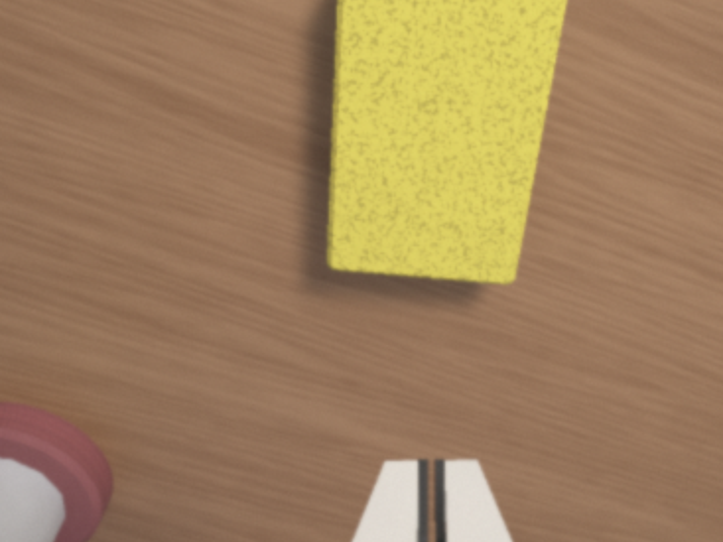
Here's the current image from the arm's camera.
Looking through the camera, the sponge at [438, 113] is about 27.1 cm away.
Looking through the camera, point [286, 22] is about 28.5 cm away.
Looking through the camera, point [546, 71] is about 26.1 cm away.
